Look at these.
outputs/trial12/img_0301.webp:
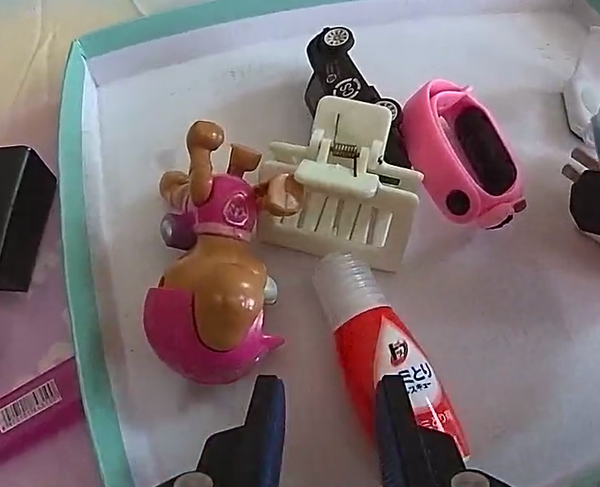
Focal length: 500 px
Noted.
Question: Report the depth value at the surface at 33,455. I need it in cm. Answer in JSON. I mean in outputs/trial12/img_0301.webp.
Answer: {"value_cm": 14.4}

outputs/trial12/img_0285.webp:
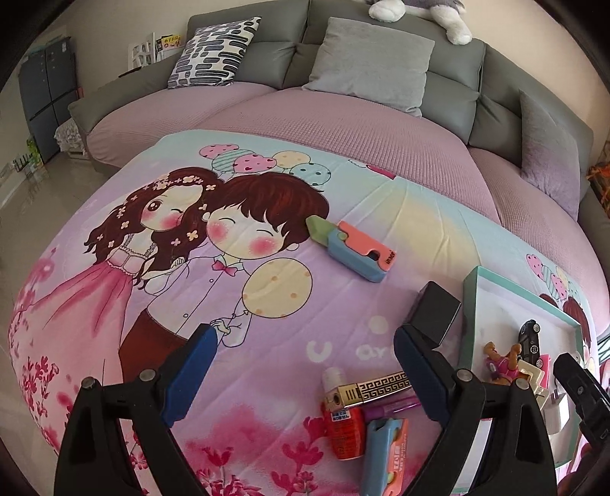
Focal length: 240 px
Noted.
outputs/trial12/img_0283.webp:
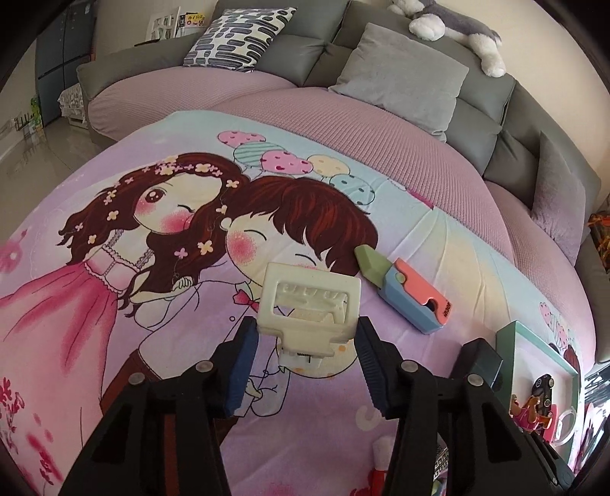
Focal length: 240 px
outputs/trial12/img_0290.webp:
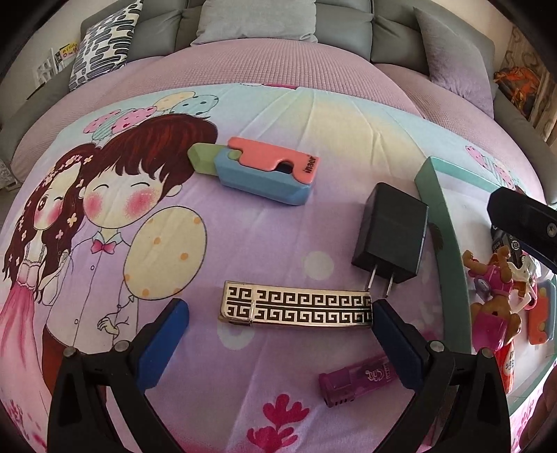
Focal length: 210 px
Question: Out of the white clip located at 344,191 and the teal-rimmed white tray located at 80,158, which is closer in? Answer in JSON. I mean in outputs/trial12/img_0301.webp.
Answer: {"value": "white clip"}

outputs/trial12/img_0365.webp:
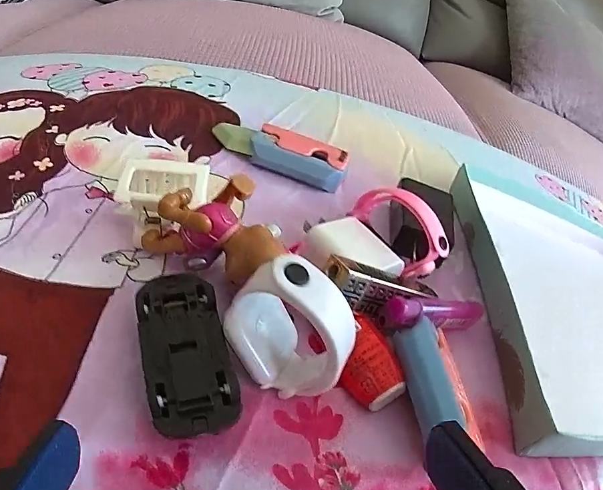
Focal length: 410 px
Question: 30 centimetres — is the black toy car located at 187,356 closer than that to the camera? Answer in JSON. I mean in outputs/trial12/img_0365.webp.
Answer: {"value": true}

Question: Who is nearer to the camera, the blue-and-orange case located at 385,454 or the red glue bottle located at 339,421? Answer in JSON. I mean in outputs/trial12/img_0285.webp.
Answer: {"value": "blue-and-orange case"}

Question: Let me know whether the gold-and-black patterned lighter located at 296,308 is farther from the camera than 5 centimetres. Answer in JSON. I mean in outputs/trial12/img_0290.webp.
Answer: {"value": true}

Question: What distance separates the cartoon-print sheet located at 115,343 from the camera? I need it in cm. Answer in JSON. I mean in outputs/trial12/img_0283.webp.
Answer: {"value_cm": 11.6}

